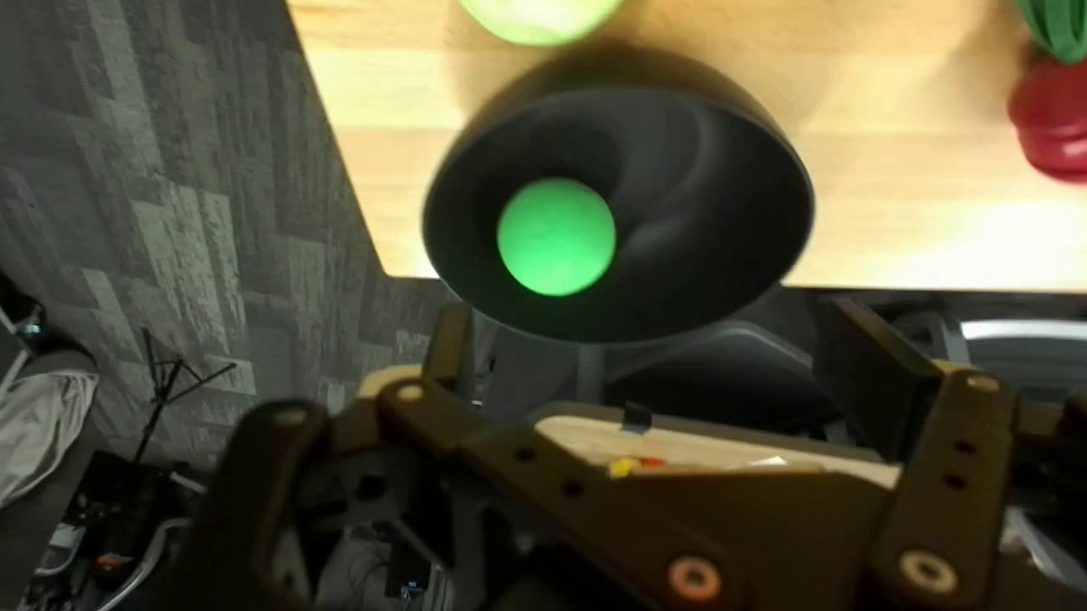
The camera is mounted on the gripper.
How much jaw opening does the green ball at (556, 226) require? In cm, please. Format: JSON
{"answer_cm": 5.7}
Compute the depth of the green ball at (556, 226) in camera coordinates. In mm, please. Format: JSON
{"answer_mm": 289}
